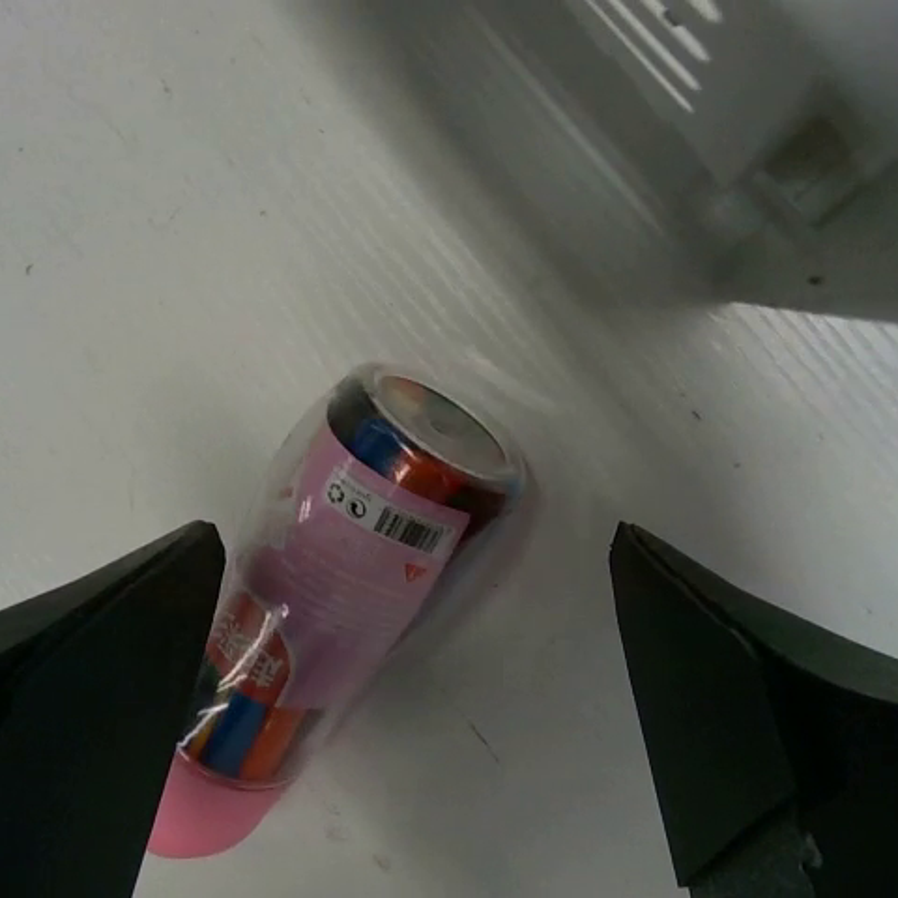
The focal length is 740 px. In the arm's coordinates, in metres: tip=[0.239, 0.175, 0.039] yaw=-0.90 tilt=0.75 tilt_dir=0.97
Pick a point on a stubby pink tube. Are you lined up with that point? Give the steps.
Stubby pink tube: at (352, 599)
Going straight down, the gripper lands at: (414, 541)
Gap right in the image ≈ -0.008 m
Gap up in the image ≈ -0.009 m
Image right, in the arm's axes = (cos(yaw), sin(yaw)) = (cos(-0.90), sin(-0.90)) = (0.622, -0.783)
Image up, in the arm's axes = (-sin(yaw), cos(yaw)) = (0.783, 0.622)
Move = gap right × image right + gap up × image up = -0.008 × (0.622, -0.783) + (-0.009) × (0.783, 0.622) = (-0.012, 0.001) m
Goal = tip + move = (0.239, 0.175) + (-0.012, 0.001) = (0.227, 0.176) m
Length of the move = √((-0.012)² + 0.001²) = 0.012 m
Lined up (within 0.02 m)? 0.012 < 0.02, so yes
